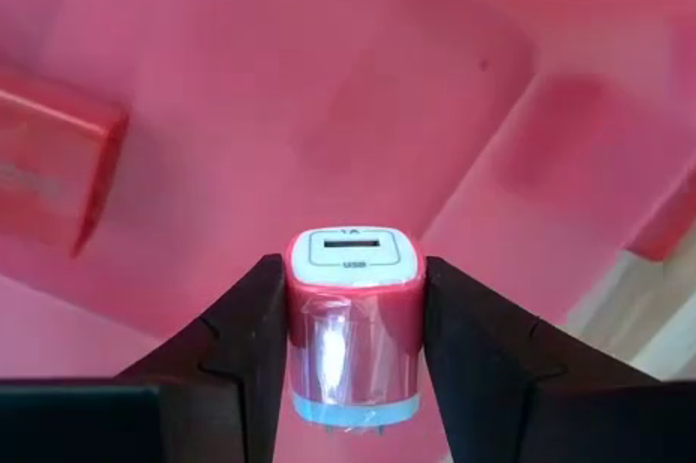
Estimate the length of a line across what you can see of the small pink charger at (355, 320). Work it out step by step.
Physical size ≈ 4.2 cm
Endpoints: (355, 227), (355, 427)
Size in pixels = 427 - 227 = 200 px
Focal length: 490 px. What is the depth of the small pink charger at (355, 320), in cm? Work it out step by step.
Distance = focal length × physical size / size in pixels = 490 × 4.2 / 200 = 10.3 cm
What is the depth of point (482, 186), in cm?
17.9
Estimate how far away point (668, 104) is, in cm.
17.3
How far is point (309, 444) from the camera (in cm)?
21.9
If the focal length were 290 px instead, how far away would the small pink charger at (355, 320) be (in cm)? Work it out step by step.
Distance = focal length × physical size / size in pixels = 290 × 4.2 / 200 = 6.1 cm
